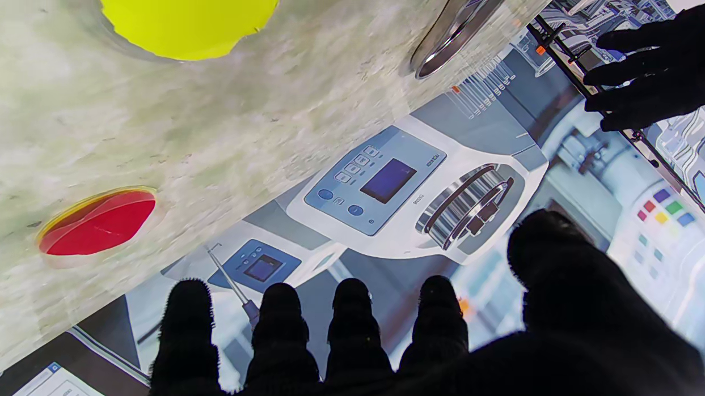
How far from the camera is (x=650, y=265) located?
911 mm

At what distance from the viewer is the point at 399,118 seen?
733mm

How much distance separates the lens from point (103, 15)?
11.8 cm

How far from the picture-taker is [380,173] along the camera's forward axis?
707 millimetres

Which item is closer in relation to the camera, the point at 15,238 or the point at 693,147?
the point at 15,238

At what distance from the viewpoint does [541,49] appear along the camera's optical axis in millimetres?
1070

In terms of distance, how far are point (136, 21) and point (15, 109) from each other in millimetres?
64

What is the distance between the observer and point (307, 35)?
8.63 inches

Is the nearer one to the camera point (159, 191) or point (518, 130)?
point (159, 191)

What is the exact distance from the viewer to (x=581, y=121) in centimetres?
108.7

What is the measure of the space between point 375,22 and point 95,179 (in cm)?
24.2

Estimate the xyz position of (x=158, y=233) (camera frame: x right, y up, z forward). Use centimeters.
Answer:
(-21.4, -3.9, 33.8)

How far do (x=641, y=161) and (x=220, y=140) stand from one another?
1.439 metres

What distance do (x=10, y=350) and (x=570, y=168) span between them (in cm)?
126.9

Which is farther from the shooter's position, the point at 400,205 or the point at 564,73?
the point at 564,73

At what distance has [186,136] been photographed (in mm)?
224

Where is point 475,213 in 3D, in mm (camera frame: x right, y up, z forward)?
(295, -38, 750)

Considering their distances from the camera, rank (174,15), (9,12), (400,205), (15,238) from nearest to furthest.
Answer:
1. (9,12)
2. (174,15)
3. (15,238)
4. (400,205)

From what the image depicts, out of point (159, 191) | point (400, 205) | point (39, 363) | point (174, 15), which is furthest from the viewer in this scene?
point (400, 205)

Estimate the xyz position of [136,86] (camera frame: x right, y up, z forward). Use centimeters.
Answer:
(-11.1, 5.7, 15.7)

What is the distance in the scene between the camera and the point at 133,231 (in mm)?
270

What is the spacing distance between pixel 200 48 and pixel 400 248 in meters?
0.550

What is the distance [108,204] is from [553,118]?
121.0 cm
